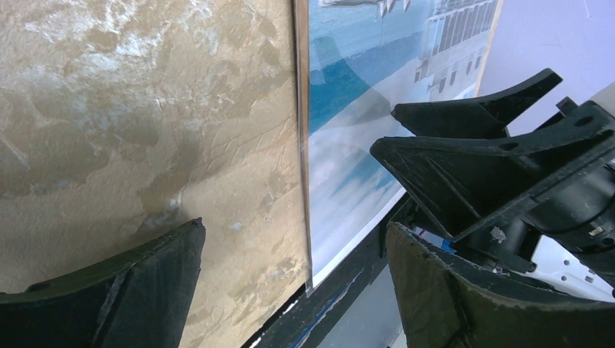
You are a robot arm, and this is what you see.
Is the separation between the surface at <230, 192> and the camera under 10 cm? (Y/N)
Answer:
N
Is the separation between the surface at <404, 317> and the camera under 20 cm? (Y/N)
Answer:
Y
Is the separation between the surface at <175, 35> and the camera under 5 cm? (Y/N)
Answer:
N
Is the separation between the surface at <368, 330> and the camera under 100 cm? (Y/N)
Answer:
Y
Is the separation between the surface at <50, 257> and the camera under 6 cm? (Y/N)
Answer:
N
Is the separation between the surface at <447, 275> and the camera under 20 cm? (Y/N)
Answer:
Y
